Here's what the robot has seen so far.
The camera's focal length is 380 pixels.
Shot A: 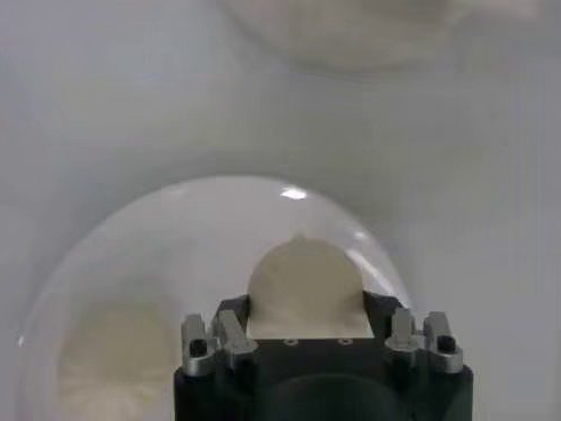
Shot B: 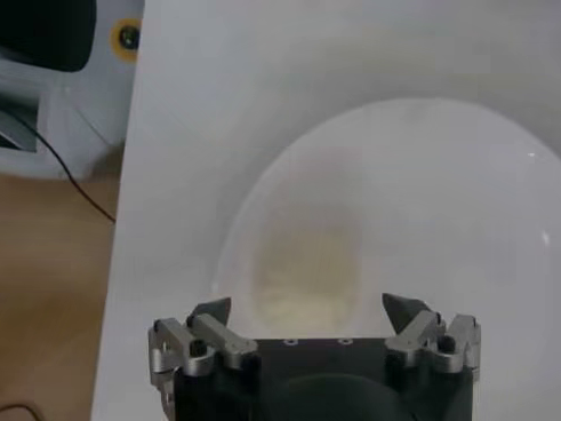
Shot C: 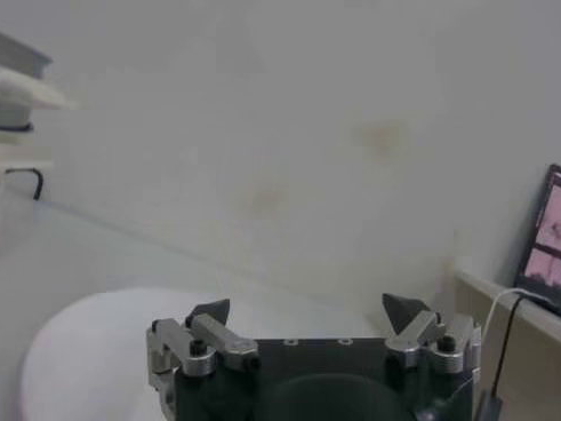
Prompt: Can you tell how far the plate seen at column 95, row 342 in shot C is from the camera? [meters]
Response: 0.321 metres

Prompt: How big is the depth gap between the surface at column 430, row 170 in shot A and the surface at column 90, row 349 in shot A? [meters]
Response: 0.084 metres

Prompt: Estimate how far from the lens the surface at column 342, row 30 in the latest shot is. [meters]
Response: 0.665 metres

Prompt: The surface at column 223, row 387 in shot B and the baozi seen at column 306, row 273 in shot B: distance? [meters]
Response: 0.150 metres

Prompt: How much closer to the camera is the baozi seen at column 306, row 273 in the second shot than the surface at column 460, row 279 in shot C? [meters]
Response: 0.422 metres

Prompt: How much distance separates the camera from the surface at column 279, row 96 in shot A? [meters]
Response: 0.330 metres

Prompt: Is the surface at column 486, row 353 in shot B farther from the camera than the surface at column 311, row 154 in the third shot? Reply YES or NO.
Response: NO

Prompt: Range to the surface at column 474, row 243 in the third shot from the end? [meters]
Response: 0.370 metres

